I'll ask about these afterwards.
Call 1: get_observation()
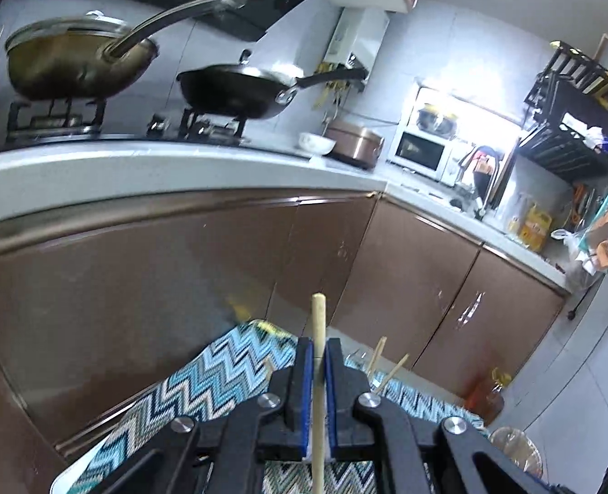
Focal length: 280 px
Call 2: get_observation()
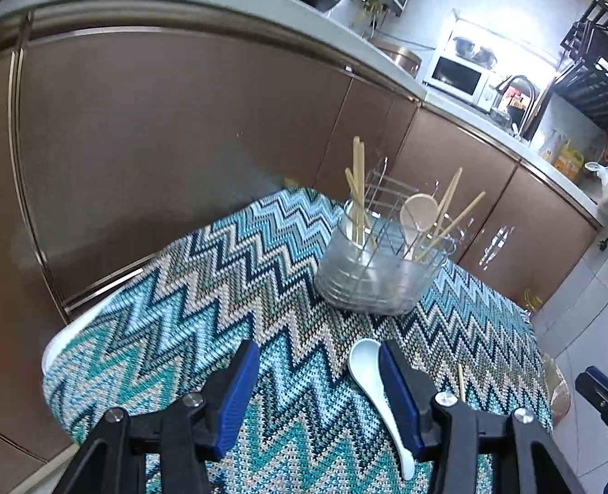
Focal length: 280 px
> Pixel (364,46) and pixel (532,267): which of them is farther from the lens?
pixel (532,267)
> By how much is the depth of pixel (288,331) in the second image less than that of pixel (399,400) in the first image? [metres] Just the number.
0.192
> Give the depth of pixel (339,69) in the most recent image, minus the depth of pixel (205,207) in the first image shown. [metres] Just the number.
0.093
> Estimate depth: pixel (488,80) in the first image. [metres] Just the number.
1.158
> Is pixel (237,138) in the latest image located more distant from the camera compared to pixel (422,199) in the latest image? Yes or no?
yes
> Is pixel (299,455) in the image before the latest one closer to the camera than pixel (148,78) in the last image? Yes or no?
yes
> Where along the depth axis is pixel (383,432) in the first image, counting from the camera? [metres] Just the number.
0.059
